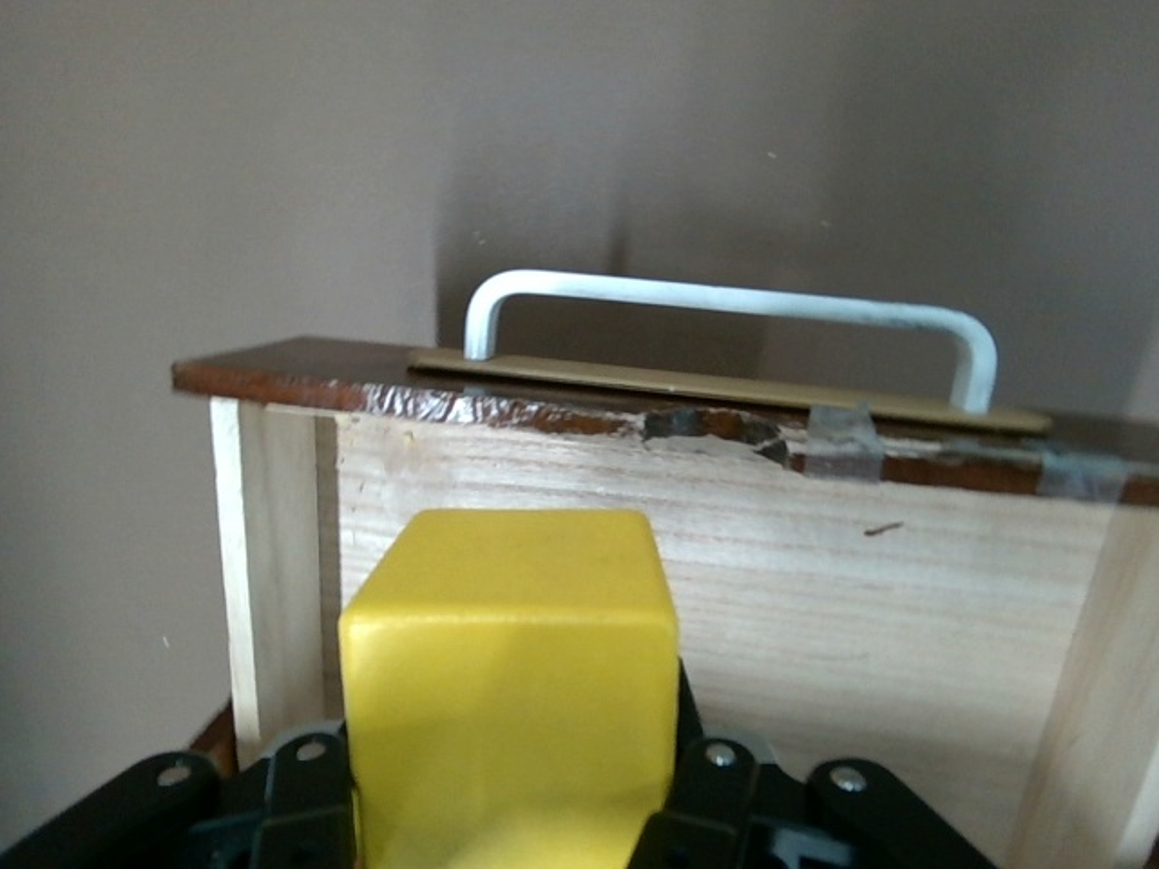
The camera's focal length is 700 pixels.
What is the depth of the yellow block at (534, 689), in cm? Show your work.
Real size: about 5.0 cm
Opposite edges: (344, 689), (676, 689)
Apparent size = 676 - 344 = 332 px
Distance = focal length * real size / apparent size = 700 * 5.0 / 332 = 10.5 cm
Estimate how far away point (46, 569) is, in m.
0.478
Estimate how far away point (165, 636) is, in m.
0.481
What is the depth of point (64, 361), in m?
0.425
